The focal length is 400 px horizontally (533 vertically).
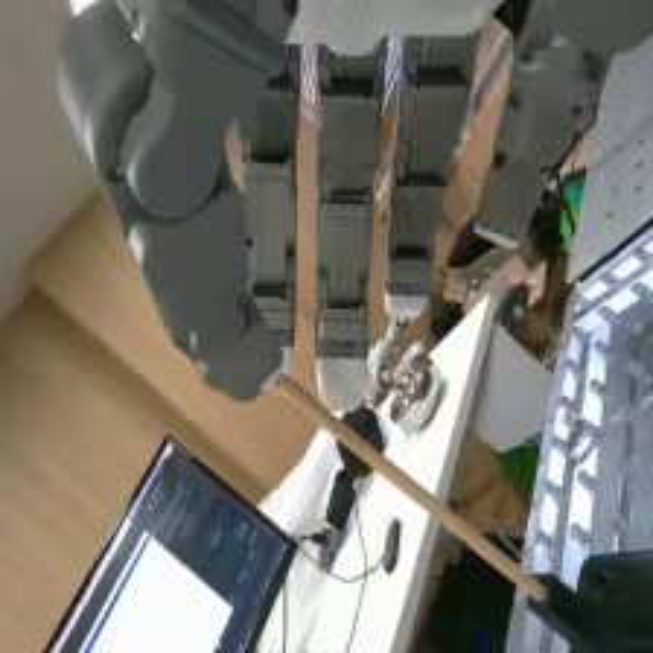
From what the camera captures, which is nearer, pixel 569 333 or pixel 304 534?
pixel 569 333

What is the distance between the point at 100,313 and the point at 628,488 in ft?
9.235

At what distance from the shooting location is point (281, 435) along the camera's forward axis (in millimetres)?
2500

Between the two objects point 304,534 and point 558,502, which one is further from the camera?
point 304,534

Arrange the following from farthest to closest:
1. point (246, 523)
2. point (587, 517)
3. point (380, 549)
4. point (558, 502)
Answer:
1. point (246, 523)
2. point (380, 549)
3. point (558, 502)
4. point (587, 517)

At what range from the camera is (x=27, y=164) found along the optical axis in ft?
7.082

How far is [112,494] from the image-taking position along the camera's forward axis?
227.0 cm

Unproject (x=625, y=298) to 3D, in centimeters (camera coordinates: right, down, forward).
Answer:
(19.8, -1.3, 26.6)

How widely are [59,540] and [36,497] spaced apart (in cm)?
22.3

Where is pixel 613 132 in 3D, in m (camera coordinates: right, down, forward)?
(0.282, -0.145, 0.396)

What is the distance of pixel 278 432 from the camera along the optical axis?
2.502m

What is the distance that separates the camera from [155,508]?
795 millimetres

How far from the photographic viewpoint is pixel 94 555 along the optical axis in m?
2.161

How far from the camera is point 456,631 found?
31.66 inches

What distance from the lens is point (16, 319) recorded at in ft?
7.956

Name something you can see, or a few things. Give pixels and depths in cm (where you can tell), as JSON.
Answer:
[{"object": "screen", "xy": [199, 561], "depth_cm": 77.2}, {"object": "stick", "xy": [409, 488]}]

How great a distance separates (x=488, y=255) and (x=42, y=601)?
2.760 meters

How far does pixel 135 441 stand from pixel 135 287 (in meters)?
0.756
